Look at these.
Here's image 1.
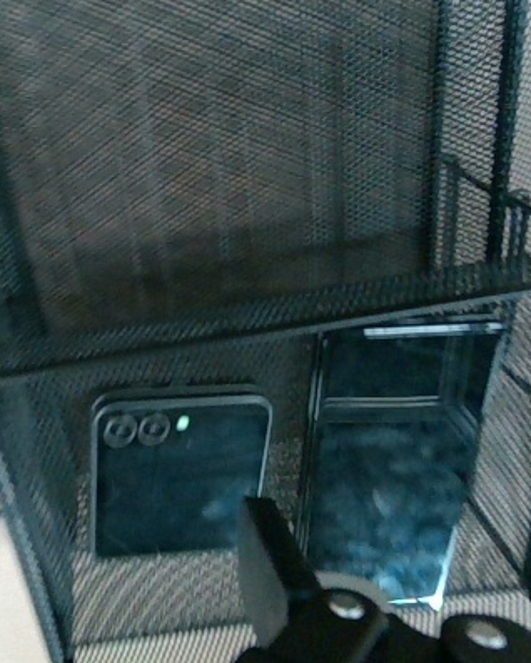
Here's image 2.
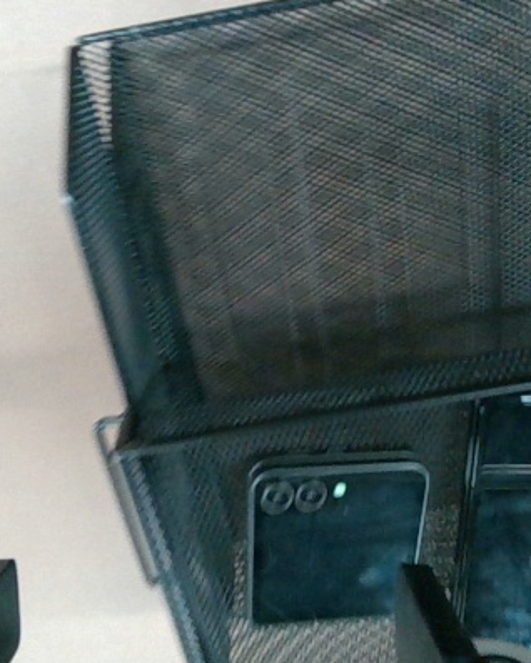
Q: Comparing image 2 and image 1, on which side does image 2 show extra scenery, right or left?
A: left
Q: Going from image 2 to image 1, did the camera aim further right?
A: yes
